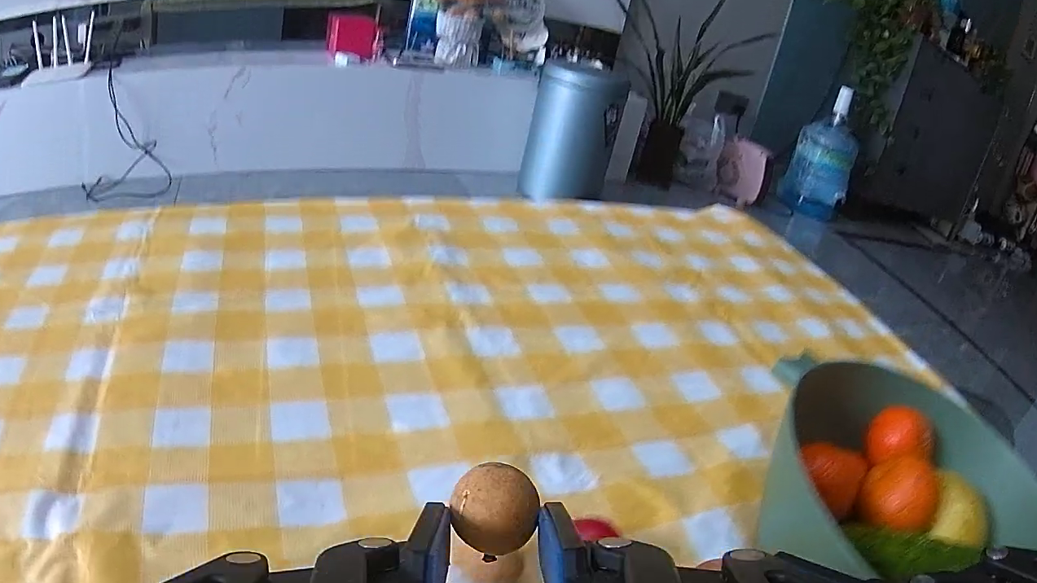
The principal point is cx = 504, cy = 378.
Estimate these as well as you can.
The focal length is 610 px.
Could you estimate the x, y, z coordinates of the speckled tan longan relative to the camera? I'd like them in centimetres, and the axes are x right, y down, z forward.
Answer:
-0.2, 3.3, 15.0
